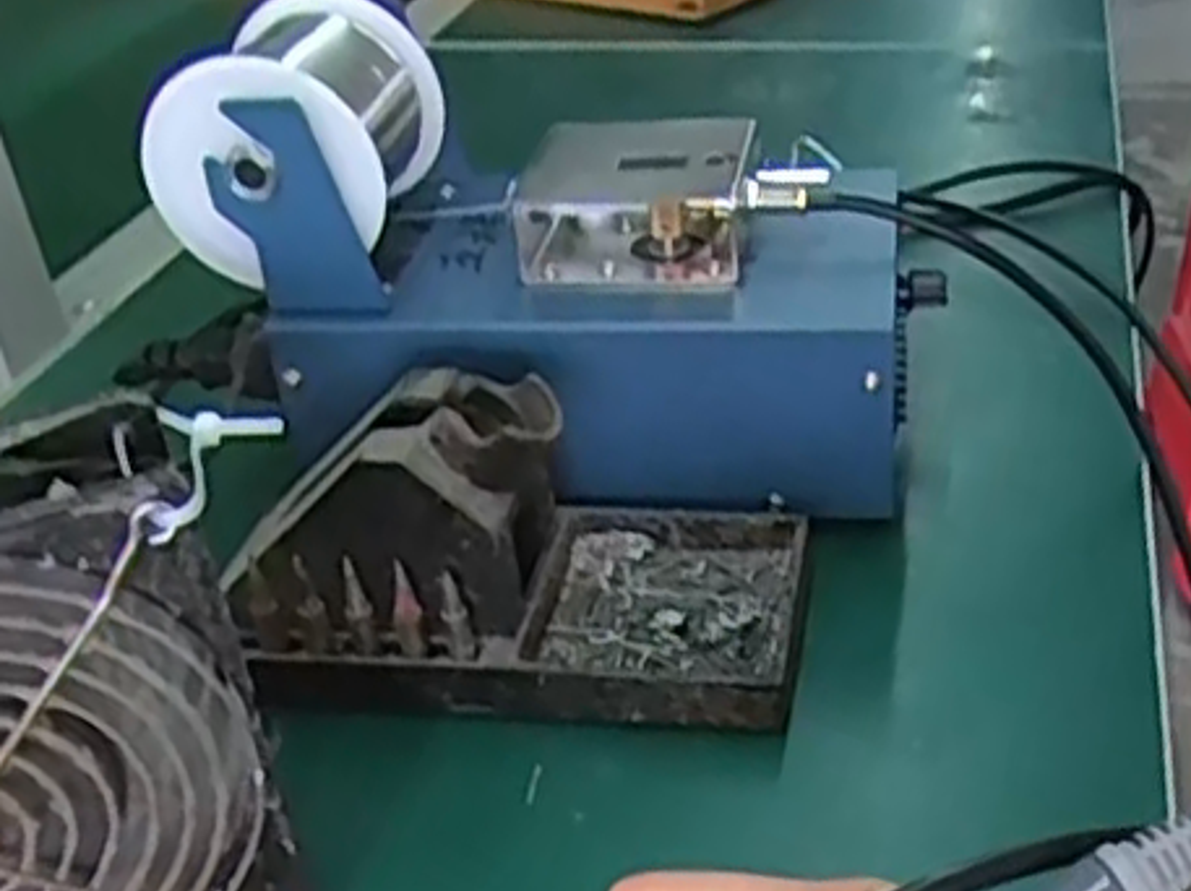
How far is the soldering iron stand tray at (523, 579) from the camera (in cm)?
39.6
